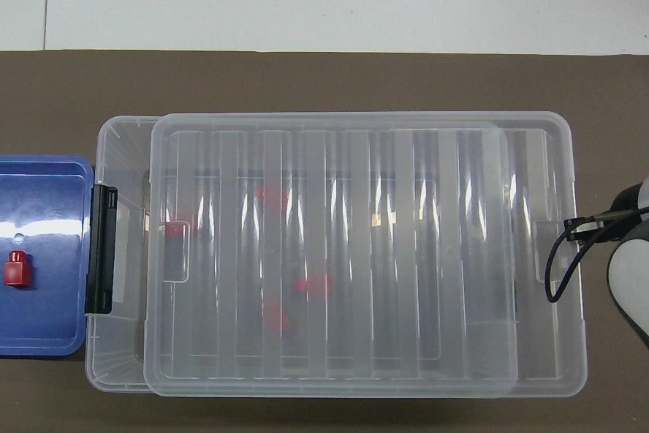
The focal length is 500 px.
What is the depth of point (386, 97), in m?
0.887
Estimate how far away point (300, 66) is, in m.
0.894
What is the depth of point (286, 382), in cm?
66.3
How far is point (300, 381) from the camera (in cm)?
66.8
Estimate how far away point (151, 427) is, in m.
0.827
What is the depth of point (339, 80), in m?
0.893
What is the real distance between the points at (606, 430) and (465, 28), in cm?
73.3
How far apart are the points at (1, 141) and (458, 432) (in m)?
0.926
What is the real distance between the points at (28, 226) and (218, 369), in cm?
43.8
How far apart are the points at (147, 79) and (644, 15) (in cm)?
91.1
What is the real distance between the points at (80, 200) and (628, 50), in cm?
100.8
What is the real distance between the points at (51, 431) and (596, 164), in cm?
103.6
